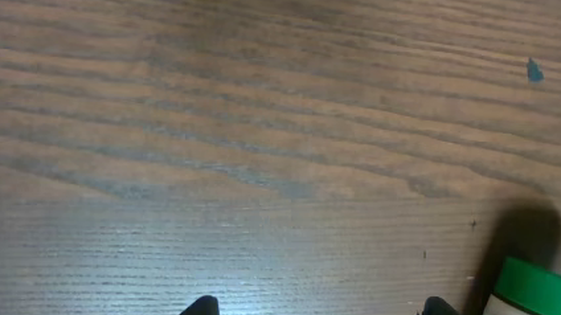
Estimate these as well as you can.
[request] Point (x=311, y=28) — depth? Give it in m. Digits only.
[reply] 0.240
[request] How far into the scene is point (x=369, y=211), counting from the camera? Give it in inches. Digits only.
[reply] 10.0
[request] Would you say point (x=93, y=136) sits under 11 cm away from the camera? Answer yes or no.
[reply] No.
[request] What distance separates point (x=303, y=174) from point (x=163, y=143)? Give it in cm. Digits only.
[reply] 7.8
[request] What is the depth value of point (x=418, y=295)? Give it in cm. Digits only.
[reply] 26.5
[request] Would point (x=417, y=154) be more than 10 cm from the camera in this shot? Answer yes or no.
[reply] Yes.
